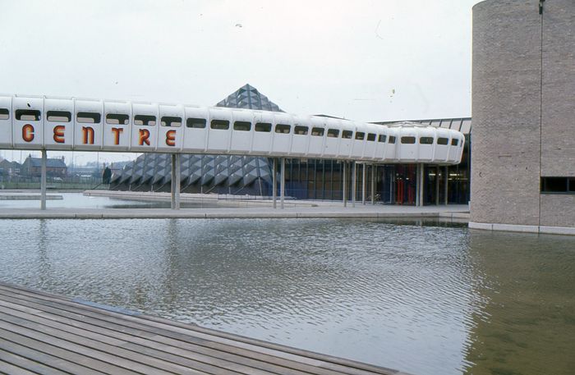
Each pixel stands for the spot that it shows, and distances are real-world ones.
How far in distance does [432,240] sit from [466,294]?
9775 millimetres

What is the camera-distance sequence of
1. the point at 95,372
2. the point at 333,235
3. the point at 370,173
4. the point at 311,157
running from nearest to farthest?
the point at 95,372, the point at 333,235, the point at 311,157, the point at 370,173

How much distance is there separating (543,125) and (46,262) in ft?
66.8

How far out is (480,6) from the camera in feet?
84.8

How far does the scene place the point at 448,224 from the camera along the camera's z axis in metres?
29.0

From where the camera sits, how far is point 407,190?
45250 millimetres

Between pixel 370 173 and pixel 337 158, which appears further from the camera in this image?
pixel 370 173

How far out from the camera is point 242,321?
839 centimetres

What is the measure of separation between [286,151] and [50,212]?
14.0 metres

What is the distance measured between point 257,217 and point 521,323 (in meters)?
22.0

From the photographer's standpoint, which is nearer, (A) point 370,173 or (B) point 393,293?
(B) point 393,293

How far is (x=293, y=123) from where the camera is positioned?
114ft

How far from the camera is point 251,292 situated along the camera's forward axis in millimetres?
10602

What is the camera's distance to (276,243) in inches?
731

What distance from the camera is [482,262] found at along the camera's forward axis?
14992 millimetres

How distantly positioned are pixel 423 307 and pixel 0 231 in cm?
1676

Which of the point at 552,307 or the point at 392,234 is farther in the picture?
the point at 392,234

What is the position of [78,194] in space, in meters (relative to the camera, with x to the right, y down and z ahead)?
(-26.80, 0.95, 72.06)

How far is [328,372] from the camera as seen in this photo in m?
5.27

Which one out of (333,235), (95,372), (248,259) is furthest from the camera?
(333,235)

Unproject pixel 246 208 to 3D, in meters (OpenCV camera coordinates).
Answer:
(-2.58, 1.36, 35.69)

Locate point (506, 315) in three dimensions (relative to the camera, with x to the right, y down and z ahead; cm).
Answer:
(358, 210, 920)

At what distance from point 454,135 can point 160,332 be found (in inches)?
1506
